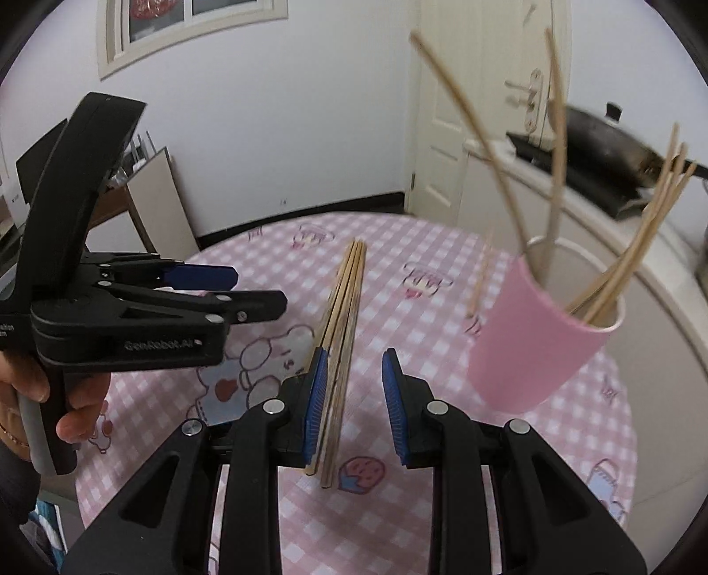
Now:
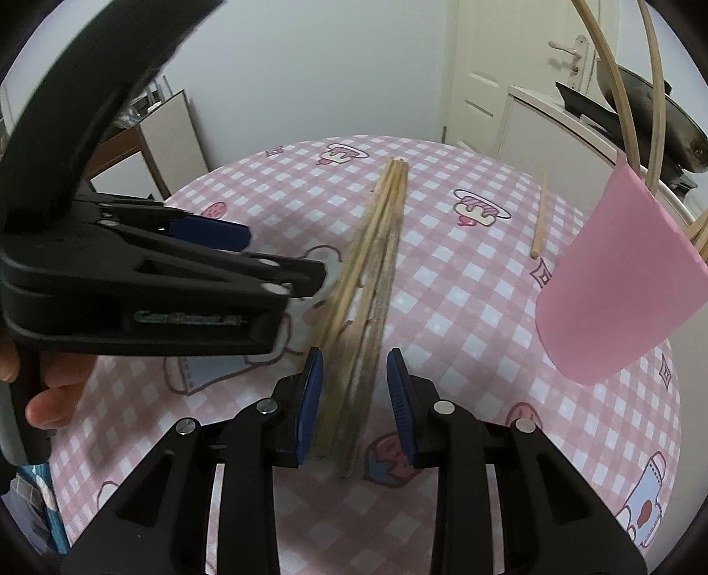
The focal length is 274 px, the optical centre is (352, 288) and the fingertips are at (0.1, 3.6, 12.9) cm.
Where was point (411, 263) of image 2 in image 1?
[366, 335]
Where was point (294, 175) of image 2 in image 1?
[273, 259]
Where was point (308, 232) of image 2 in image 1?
[289, 313]
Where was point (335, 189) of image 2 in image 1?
[308, 273]
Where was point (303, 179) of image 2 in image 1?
[281, 263]
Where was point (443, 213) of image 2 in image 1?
[394, 289]
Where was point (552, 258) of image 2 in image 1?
[486, 314]
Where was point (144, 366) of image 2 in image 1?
[156, 400]
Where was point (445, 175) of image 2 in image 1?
[398, 251]
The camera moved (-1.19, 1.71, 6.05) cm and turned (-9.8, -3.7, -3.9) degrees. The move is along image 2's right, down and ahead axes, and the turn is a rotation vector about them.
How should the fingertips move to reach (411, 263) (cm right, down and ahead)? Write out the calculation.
Same point in image 1: (366, 335)
Lens distortion: small
Without the rotation = (366, 335) rotated by (9.8, 3.7, 3.9) degrees = (382, 289)
Disparity in x = 382 - 411 = -29 px
Pixels from centre = 382 - 352 = 30 px
Depth = (focal length × move right - pixels from centre × move ahead) / disparity = (274 × (-1.19) - 30 × 6.05) / (-29) = (-326.06 - 181.5) / (-29) = -507.56 / (-29) = 17.5 cm
Right of the camera = (x - centre x) × depth / focal length = (411 - 352) × 17.5 / 274 = 3.8 cm
Down from the camera = (y - centre y) × depth / focal length = (263 - 288) × 17.5 / 274 = -1.6 cm
From the fingertips = (right, down, depth) - fingertips = (3.8, -1.6, 17.5) - (0.1, 3.6, 12.9) = (3.7, -5.2, 4.6) cm
Would closing now pinch that exact spot? no
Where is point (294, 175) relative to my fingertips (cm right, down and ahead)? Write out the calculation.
Same point in image 1: (273, 259)
Lens distortion: too large to triangulate
Estimated depth ≈ 24.3 cm
Right of the camera ≈ -5.6 cm
Down from the camera ≈ -10.9 cm
From the fingertips = (right, down, depth) - fingertips = (-5.6, -10.9, 24.3) - (0.1, 3.6, 12.9) = (-5.7, -14.5, 11.4) cm
Would closing now pinch that exact spot? no
